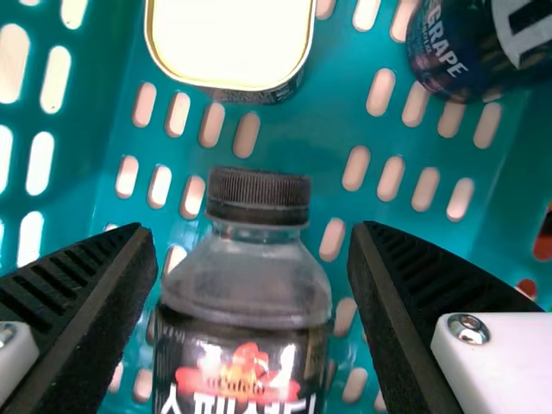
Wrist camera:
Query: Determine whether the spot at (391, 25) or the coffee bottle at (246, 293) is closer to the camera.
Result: The coffee bottle at (246, 293)
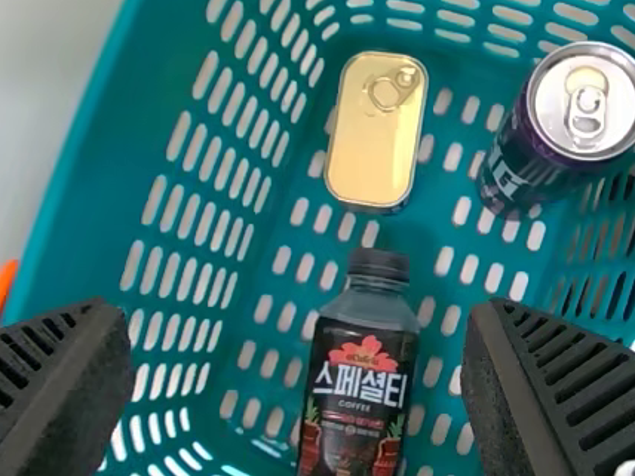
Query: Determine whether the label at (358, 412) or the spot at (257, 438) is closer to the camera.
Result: The label at (358, 412)
